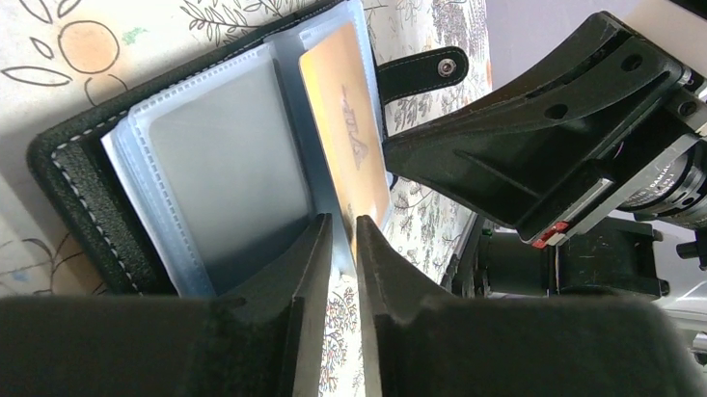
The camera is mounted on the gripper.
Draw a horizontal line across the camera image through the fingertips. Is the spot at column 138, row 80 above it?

yes

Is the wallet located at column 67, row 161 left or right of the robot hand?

left

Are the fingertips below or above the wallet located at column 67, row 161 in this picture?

below

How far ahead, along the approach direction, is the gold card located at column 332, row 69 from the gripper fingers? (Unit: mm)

~42 millimetres

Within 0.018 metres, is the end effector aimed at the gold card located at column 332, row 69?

no

